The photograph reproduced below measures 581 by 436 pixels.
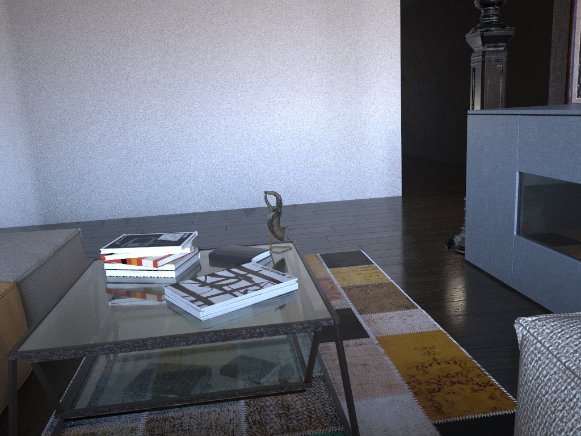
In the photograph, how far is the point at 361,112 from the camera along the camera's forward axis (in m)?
4.74

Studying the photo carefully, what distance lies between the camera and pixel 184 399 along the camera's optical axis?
1247 mm

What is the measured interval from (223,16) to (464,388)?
3.82 meters

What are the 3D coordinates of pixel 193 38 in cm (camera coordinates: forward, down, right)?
(441, -160, -85)

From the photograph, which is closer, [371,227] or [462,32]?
[371,227]

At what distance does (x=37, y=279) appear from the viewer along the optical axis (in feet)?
6.64

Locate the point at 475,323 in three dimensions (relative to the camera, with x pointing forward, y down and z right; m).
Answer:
(2.07, 0.42, 0.76)

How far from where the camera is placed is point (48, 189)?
452cm

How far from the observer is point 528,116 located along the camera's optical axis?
215 cm

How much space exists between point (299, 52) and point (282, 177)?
1149 mm

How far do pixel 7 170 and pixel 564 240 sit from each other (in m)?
4.37

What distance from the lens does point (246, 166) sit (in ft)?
15.4

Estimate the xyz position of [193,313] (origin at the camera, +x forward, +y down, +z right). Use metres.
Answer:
(1.27, 0.23, -0.24)

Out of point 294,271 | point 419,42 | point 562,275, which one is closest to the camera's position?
point 294,271

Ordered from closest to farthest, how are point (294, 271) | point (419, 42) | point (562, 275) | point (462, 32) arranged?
point (294, 271) < point (562, 275) < point (462, 32) < point (419, 42)

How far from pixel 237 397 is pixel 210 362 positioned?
0.71 ft

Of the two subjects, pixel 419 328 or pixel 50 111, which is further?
pixel 50 111

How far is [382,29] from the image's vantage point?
15.1 ft

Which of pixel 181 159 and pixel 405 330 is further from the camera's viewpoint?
pixel 181 159

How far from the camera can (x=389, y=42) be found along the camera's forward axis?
183 inches

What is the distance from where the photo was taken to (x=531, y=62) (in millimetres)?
5169

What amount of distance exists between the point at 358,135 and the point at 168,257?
11.4ft

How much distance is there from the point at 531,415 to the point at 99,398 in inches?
43.8
